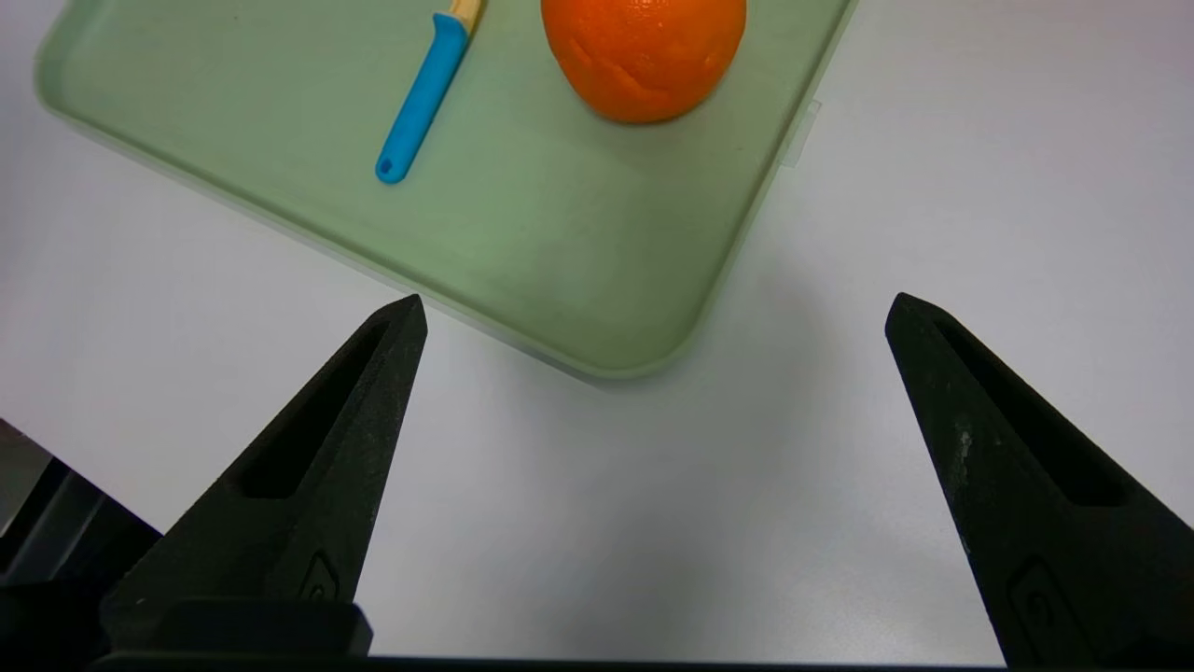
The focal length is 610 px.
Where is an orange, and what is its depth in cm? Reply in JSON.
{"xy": [645, 49], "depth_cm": 19.6}
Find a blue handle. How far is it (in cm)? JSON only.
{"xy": [450, 43], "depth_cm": 26.8}
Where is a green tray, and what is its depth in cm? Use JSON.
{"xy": [562, 220], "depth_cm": 25.2}
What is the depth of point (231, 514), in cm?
7.2
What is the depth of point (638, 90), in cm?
21.1
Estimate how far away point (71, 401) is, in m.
0.284
